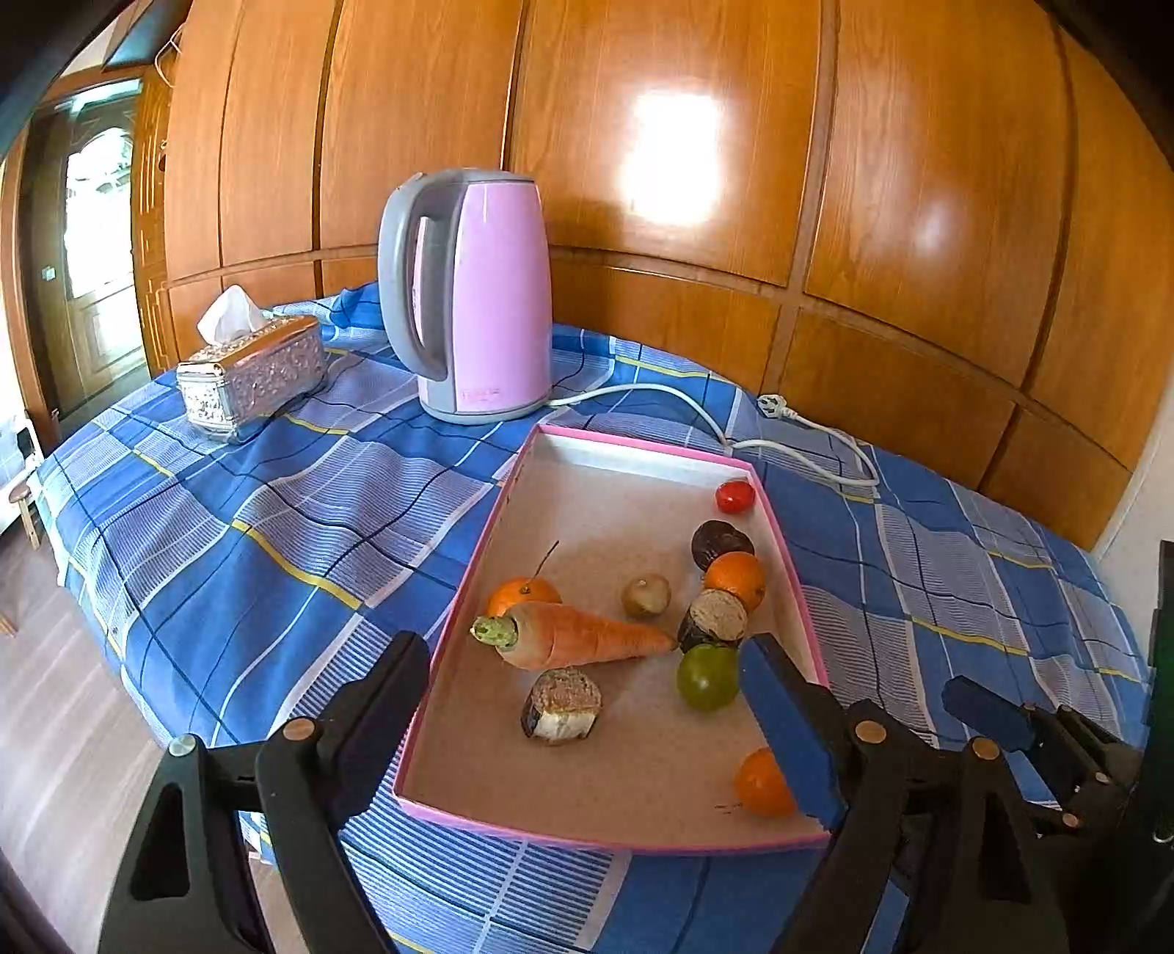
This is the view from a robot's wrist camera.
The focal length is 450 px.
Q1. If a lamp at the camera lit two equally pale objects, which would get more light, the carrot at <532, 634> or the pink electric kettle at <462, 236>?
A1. the carrot

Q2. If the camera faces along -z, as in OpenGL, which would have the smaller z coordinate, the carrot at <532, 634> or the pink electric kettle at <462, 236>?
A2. the pink electric kettle

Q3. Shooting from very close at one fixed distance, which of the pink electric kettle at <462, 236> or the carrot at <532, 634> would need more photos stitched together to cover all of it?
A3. the pink electric kettle

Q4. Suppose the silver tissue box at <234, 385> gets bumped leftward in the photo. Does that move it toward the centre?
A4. no

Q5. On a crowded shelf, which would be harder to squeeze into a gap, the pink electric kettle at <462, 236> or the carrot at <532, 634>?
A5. the pink electric kettle

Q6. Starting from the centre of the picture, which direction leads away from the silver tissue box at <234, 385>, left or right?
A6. right

